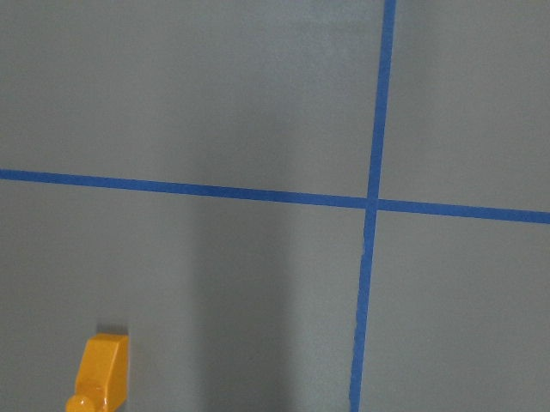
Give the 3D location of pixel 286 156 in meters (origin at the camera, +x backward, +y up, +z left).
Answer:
(-0.368, 0.045, -0.010)

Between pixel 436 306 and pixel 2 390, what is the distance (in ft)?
1.434

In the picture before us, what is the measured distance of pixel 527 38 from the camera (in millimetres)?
344

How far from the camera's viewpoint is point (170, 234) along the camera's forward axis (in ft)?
1.252

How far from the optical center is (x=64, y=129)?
0.391 metres

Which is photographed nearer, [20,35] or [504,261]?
[504,261]

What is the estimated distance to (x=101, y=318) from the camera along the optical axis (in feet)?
1.280

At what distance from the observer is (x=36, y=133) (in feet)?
1.293

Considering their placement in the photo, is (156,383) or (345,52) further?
(156,383)

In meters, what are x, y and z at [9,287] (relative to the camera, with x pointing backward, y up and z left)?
(-0.400, -0.084, 0.270)

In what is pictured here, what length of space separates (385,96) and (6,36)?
0.377 metres

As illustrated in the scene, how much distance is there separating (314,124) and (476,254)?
0.606ft

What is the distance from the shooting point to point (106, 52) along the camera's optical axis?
1.263 ft

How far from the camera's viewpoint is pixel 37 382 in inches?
15.66

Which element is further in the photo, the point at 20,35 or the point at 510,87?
the point at 20,35

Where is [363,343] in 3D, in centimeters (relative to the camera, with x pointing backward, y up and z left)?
(-36.4, -12.8, -8.0)

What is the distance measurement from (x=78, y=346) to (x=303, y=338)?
22.3 cm

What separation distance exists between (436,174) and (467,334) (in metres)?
0.146

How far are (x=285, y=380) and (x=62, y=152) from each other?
1.015 feet

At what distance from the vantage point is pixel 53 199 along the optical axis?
39.4 cm

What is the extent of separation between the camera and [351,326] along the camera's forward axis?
36.5 centimetres
